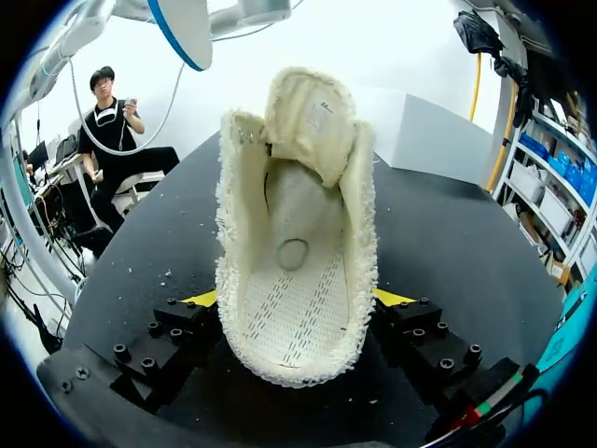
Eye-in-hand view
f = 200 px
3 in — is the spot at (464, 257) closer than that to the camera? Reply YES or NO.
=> NO
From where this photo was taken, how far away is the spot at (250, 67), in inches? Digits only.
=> 42.6
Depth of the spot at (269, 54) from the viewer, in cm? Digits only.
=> 102.5
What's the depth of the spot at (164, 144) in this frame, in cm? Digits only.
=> 137.8
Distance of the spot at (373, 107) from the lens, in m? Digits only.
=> 0.369
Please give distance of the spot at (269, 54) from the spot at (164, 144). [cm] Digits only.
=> 117.7
